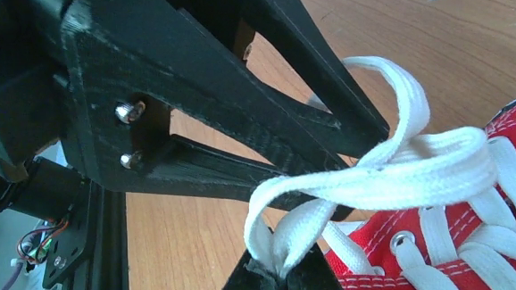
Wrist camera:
The shoe at [459, 182] left of the gripper? True or false?
=> false
